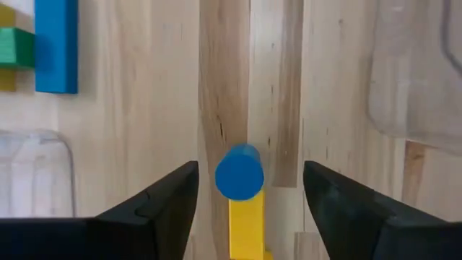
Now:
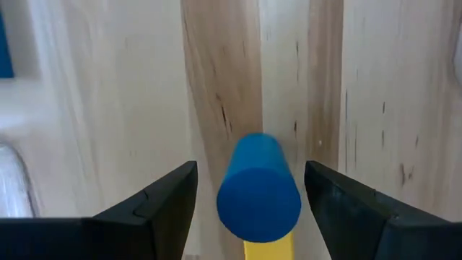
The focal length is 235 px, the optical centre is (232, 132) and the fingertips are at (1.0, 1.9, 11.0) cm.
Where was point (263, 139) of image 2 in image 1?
[247, 148]
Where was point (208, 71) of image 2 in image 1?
[213, 100]
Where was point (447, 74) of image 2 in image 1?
[365, 113]
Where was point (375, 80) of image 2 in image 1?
[321, 114]
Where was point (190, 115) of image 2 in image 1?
[198, 129]
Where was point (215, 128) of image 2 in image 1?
[214, 138]
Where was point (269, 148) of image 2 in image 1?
[251, 153]
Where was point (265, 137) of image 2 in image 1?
[248, 146]
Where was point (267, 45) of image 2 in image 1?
[253, 87]
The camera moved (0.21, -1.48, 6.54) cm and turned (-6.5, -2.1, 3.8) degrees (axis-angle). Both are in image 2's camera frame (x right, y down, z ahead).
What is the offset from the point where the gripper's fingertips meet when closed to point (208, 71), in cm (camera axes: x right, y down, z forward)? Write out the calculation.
In image 1: (213, 100)
Lens distortion: small
Without the rotation = (213, 100) rotated by (6.5, 2.1, -3.8) degrees = (218, 74)
Parallax in x = 218 − 208 = 10 px
Pixels from centre = 218 − 232 = -14 px
Depth = (focal length × move right − pixels from centre × move ahead) / parallax = (235 × 0.21 − (-14) × 6.54) / 10 = (49.35 − (-91.56)) / 10 = 140.91 / 10 = 14.1 cm
Right of the camera = (x − centre x) × depth / focal length = (208 − 232) × 14.1 / 235 = -1.4 cm
Down from the camera = (y − centre y) × depth / focal length = (71 − 132) × 14.1 / 235 = -3.7 cm
From the fingertips = (right, down, depth) − fingertips = (-1.4, -3.7, 14.1) − (1.0, 1.9, 11.0) = (-2.4, -5.6, 3.1) cm
Is that point where the fingertips would close? no
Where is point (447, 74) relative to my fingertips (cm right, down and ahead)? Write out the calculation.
In image 1: (365, 113)
Lens distortion: small
Without the rotation = (365, 113) rotated by (6.5, 2.1, -3.8) degrees = (377, 76)
Parallax in x = 377 − 447 = -70 px
Pixels from centre = 377 − 232 = 145 px
Depth = (focal length × move right − pixels from centre × move ahead) / parallax = (235 × 0.21 − 145 × 6.54) / (-70) = (49.35 − 948.3) / (-70) = -898.95 / (-70) = 12.8 cm
Right of the camera ≈ 11.9 cm
Down from the camera ≈ -3.2 cm
From the fingertips = (right, down, depth) − fingertips = (11.9, -3.2, 12.8) − (1.0, 1.9, 11.0) = (10.9, -5.1, 1.8) cm
Is that point where the fingertips would close? no
